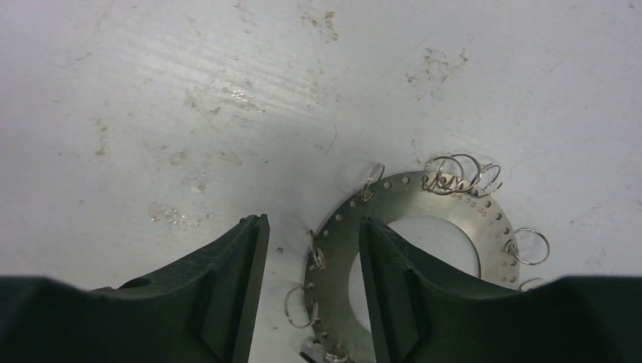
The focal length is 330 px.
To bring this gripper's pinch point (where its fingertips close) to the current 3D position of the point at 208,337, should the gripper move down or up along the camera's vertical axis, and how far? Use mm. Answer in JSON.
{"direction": "down", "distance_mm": 17}

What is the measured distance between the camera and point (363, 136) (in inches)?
7.40

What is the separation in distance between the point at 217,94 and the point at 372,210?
10.9 centimetres

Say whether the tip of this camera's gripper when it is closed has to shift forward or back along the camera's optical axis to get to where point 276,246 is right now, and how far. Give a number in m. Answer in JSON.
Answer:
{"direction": "forward", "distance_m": 0.043}

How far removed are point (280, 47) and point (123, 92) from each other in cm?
8.5

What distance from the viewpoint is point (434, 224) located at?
203 millimetres

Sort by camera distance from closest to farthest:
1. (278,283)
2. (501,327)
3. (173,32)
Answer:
1. (501,327)
2. (173,32)
3. (278,283)

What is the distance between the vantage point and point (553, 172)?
0.207 metres

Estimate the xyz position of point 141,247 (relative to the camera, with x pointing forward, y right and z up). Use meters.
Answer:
(0.183, -0.099, -0.037)

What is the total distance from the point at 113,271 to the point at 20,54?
12.0cm

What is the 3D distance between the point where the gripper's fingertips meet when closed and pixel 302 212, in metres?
0.042

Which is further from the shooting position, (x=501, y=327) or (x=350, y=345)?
(x=350, y=345)

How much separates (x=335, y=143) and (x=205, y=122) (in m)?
0.071

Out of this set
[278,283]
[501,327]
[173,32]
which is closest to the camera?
[501,327]

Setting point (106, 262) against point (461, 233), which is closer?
point (106, 262)

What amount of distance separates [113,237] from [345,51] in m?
0.164

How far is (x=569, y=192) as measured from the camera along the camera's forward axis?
0.693ft

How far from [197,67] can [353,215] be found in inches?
4.63

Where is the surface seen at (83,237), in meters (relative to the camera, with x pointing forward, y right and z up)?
(0.178, -0.129, -0.031)

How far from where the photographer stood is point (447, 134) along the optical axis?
194 mm

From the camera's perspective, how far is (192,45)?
0.555 feet

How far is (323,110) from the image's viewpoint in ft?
0.600

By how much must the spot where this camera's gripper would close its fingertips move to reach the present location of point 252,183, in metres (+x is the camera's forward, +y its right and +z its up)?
(0.035, -0.034, 0.017)

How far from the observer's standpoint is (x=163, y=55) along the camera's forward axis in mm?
168

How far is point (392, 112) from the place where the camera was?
18.8 cm

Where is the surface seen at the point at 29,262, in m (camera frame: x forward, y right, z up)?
(0.176, -0.157, -0.045)

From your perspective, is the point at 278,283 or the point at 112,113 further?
the point at 278,283
